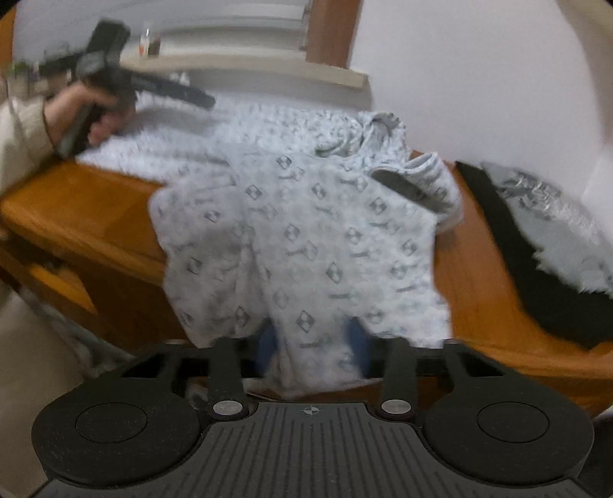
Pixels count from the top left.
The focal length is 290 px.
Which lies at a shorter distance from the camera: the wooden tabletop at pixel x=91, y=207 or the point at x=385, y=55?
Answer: wooden tabletop at pixel x=91, y=207
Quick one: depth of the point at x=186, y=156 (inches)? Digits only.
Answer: 9.9
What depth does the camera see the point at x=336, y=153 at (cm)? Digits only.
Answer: 31.7
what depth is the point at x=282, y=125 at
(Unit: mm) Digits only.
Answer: 348
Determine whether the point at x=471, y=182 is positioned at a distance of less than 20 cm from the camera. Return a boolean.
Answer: False
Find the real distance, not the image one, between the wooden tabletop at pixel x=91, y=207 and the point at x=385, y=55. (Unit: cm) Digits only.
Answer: 49.8
